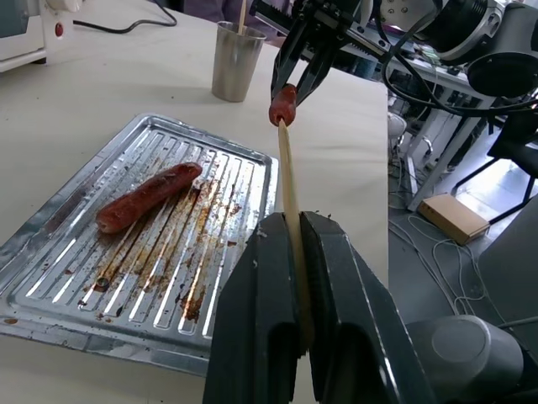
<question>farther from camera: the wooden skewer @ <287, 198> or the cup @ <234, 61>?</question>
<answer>the cup</answer>
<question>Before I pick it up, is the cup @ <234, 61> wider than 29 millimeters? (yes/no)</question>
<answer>yes</answer>
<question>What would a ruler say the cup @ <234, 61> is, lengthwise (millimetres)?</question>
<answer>roughly 107 millimeters</answer>
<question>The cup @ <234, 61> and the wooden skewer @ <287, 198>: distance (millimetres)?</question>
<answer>roughly 363 millimeters</answer>
